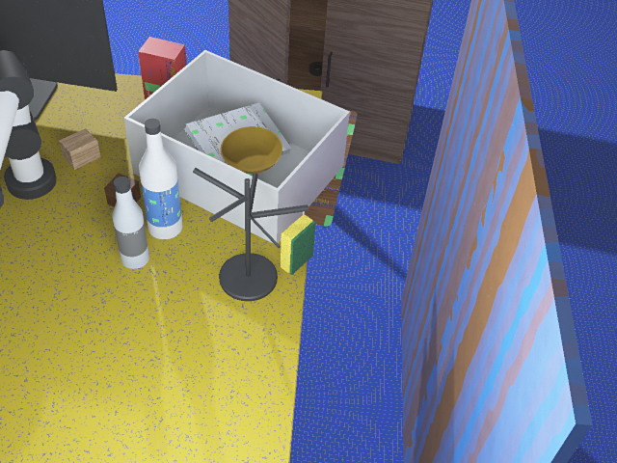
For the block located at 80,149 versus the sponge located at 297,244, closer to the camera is the sponge.
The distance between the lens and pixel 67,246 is 5.6 feet.
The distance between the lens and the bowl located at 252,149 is 5.9 feet.
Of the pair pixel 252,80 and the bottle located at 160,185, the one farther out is pixel 252,80.
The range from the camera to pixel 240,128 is 5.8 feet.
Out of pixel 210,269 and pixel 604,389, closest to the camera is pixel 210,269.
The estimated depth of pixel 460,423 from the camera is 5.2 feet.
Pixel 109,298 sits 5.3 feet from the camera.
